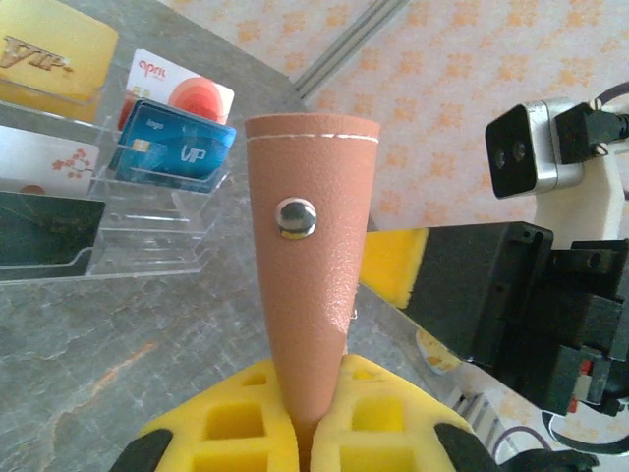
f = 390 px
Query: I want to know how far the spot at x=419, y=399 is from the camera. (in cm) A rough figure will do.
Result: Roughly 7 centimetres.
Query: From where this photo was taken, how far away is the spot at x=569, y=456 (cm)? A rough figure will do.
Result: Approximately 34 centimetres.
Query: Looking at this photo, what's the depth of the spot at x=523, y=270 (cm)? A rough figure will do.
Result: Somewhere near 16 centimetres.
